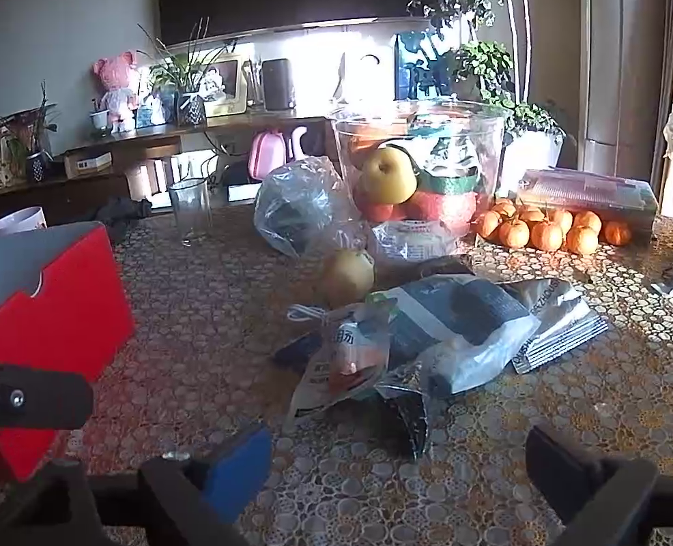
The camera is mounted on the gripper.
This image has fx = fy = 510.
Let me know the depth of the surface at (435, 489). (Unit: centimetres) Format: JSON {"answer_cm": 26.0}
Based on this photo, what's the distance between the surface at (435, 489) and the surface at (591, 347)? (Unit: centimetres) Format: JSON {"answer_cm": 19.0}
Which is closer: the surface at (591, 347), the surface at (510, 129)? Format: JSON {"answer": "surface at (591, 347)"}
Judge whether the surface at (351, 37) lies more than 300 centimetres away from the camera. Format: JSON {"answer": false}
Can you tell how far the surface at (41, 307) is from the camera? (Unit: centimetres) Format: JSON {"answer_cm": 32.9}
